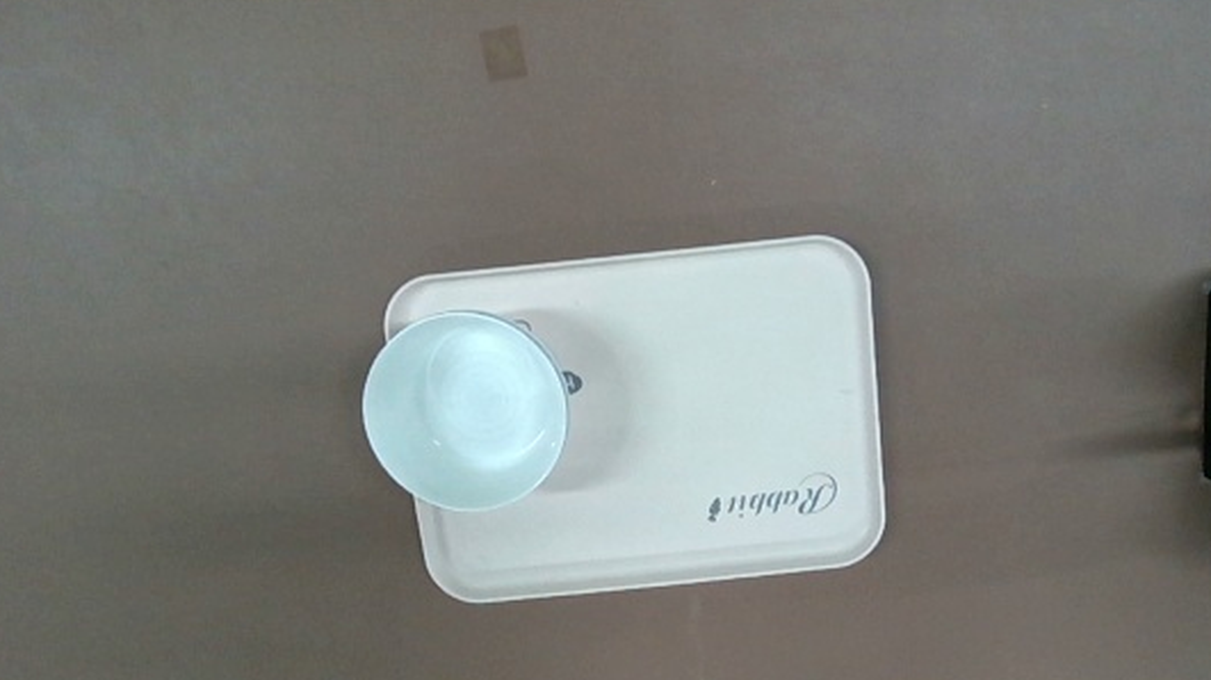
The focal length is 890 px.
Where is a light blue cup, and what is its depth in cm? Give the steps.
Pixel: (461, 391)
Opposite edges: (363, 411), (566, 411)
Span in the image = 566 − 363 = 203 px
Physical span ≈ 11.8 cm
Depth = focal length × physical span ÷ span in the image = 890 × 11.8 ÷ 203 = 51.7 cm
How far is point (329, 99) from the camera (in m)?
0.536
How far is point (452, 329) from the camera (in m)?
0.529
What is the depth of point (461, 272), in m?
0.555
